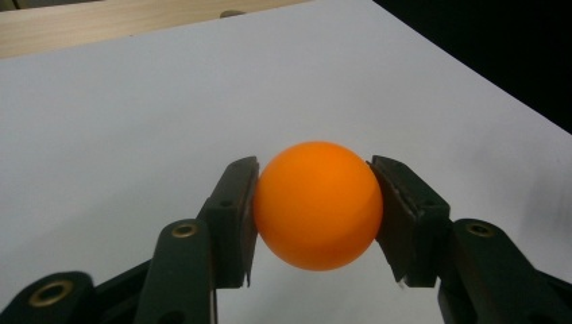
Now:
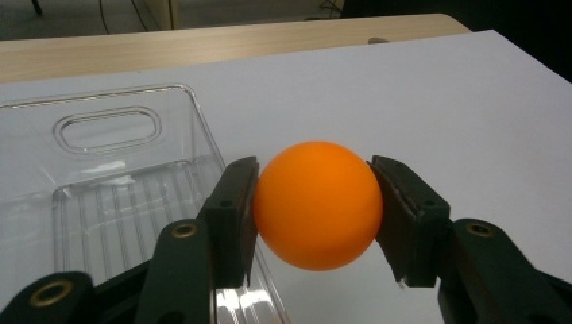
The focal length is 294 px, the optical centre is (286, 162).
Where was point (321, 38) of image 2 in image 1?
[157, 17]
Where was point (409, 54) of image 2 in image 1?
[262, 27]
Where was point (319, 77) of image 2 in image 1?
[136, 71]
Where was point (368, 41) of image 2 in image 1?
[221, 14]
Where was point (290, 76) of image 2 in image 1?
[92, 74]
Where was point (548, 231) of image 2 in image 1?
hidden
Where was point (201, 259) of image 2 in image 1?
on the gripper
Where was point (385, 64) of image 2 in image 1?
[230, 42]
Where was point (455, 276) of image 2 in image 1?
on the gripper
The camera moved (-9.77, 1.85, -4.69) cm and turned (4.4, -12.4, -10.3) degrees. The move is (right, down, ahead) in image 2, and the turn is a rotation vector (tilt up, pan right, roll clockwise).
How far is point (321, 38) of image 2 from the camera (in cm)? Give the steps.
In image 1: (157, 17)
Lens distortion: small
With the camera's turn undone = (157, 17) rotated by (-4.4, 12.4, 10.3) degrees = (253, 38)
Parallax in x = 253 - 321 = -68 px
Pixels from centre = 253 - 286 = -33 px
Depth = (focal length · move right - pixels from centre · move ahead) / parallax = (294 · (-9.77) - (-33) · (-4.69)) / (-68) = (-2872.38 - 154.77) / (-68) = -3027.15 / (-68) = 44.5 cm
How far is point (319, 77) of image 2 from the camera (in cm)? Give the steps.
In image 1: (136, 71)
Lens distortion: small
With the camera's turn undone = (136, 71) rotated by (-4.4, 12.4, 10.3) degrees = (226, 83)
Parallax in x = 226 - 319 = -93 px
Pixels from centre = 226 - 286 = -60 px
Depth = (focal length · move right - pixels from centre · move ahead) / parallax = (294 · (-9.77) - (-60) · (-4.69)) / (-93) = (-2872.38 - 281.4) / (-93) = -3153.78 / (-93) = 33.9 cm
